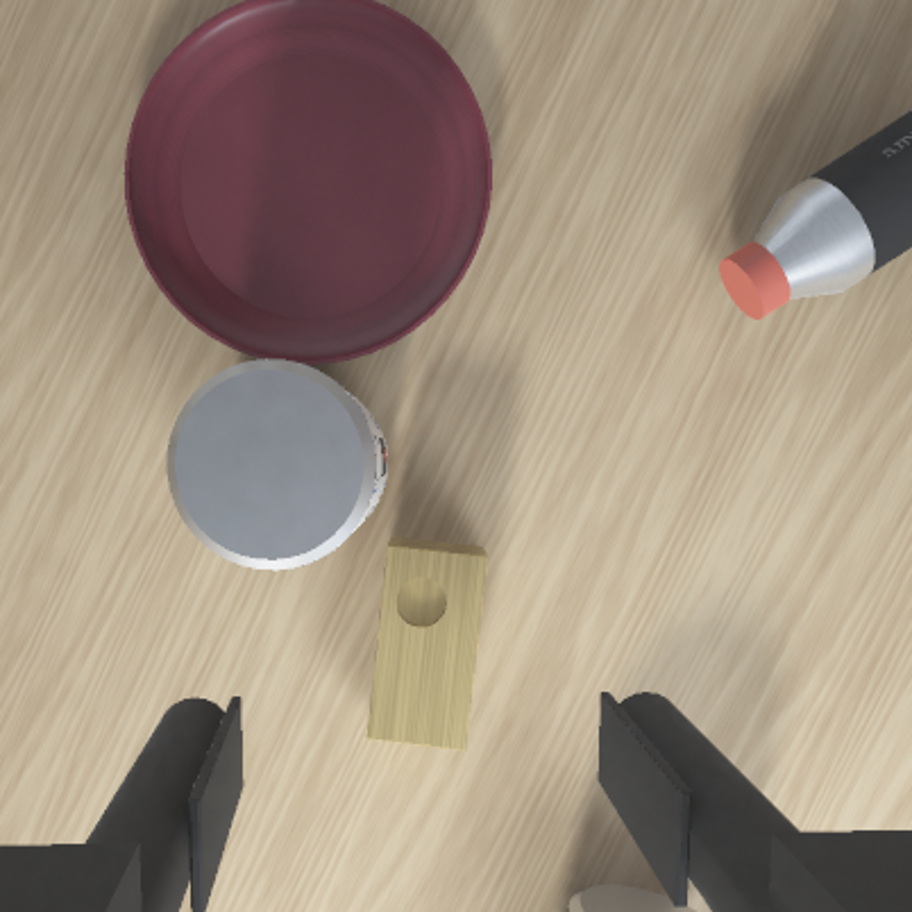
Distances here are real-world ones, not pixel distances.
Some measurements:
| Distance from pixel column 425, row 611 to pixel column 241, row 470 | 11 cm |
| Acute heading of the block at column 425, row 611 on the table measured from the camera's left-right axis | 84° |
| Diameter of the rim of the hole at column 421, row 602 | 2 cm |
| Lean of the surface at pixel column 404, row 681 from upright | 90° |
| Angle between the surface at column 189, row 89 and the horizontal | 21° |
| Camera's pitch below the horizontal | 88° |
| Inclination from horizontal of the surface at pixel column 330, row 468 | 0° |
